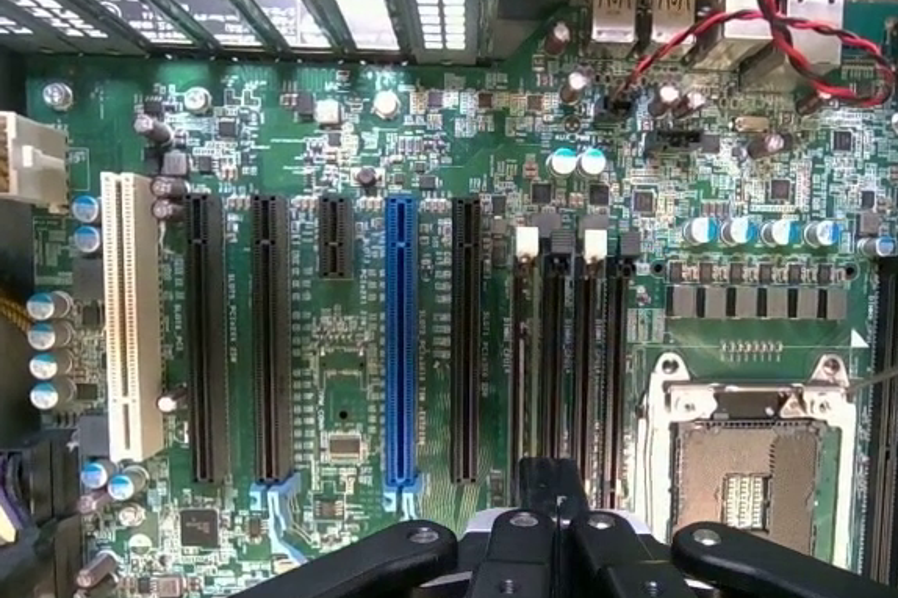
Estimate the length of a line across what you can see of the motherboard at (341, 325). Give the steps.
Real size ≈ 27.3 cm
Endpoints: (40, 351), (879, 280)
Size in pixels = sqrt((879 - 40)^2 + (351 - 280)^2) = 842 px
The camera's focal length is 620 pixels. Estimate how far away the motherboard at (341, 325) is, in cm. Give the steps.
Distance = focal length * real size / size in pixels = 620 * 27.3 / 842 = 20.1 cm
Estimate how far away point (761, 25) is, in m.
0.171
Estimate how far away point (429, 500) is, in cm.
20.4
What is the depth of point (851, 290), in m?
0.207
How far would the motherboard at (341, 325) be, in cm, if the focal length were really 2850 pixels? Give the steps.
Distance = focal length * real size / size in pixels = 2850 * 27.3 / 842 = 92.4 cm
